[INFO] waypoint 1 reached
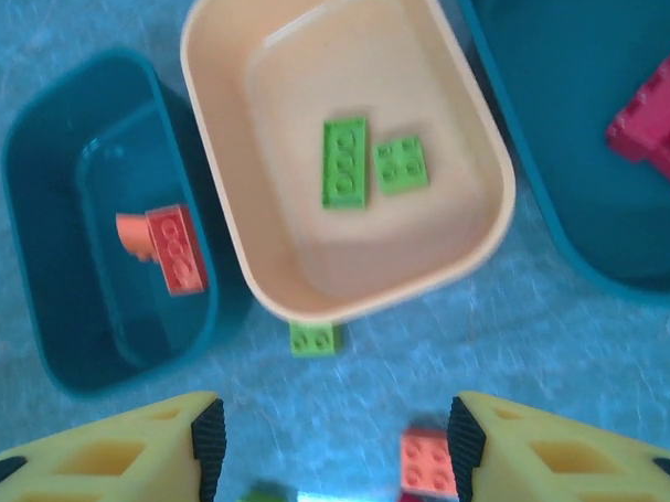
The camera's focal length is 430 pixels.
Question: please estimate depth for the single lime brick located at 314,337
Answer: Approximately 29.2 cm.

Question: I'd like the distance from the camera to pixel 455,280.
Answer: Approximately 28.5 cm.

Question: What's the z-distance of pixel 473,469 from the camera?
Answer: Approximately 8.0 cm.

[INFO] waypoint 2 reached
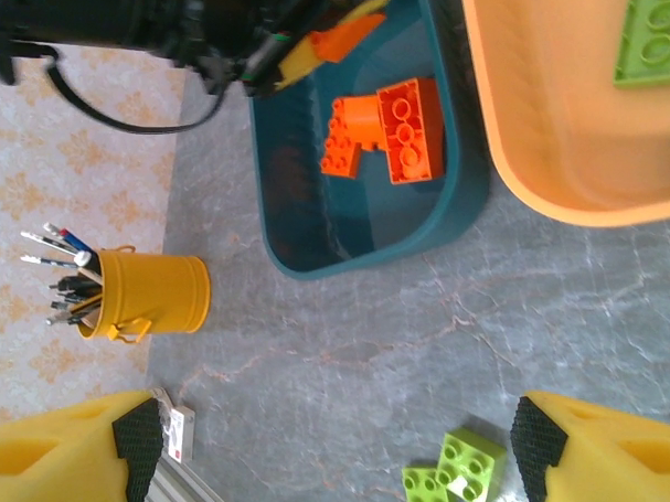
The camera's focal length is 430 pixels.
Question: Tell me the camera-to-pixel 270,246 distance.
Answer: Approximately 31.4 cm.

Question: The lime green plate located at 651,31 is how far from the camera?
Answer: Approximately 20.6 cm.

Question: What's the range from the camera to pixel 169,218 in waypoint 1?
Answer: Approximately 32.4 cm.

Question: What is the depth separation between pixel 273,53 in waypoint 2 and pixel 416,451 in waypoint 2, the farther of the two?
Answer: Approximately 7.7 cm.

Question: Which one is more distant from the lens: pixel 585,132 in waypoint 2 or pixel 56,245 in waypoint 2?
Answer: Pixel 56,245 in waypoint 2.

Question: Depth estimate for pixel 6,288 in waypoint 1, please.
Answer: Approximately 43.1 cm.

